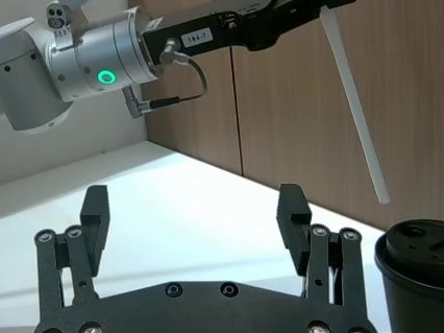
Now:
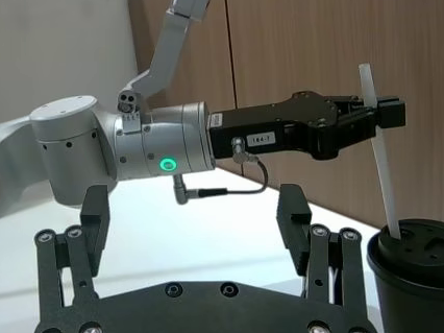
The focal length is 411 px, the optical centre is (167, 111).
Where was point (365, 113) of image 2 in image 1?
moved
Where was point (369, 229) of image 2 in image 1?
[370, 228]
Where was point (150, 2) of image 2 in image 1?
[150, 2]
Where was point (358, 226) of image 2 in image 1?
[359, 226]
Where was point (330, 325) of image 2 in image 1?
on the gripper
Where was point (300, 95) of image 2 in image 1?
moved
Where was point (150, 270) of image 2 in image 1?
[151, 270]
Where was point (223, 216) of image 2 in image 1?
[223, 216]
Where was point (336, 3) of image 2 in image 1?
hidden
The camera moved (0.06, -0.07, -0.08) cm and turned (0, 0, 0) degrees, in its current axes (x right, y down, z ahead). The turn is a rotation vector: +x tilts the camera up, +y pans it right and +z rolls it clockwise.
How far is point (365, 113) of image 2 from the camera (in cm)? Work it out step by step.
Same point in image 1: it moved, so can't triangulate
Estimated depth ≈ 30.9 cm
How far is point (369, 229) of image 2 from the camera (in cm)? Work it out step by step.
Same point in image 1: (370, 228)
Lens distortion: small
Corrected for the turn = (370, 228) rotated by (0, 0, 0) degrees = (370, 228)
Parallax in x = 370 - 369 = 1 px, too small to triangulate
Estimated depth ≈ 54.6 cm
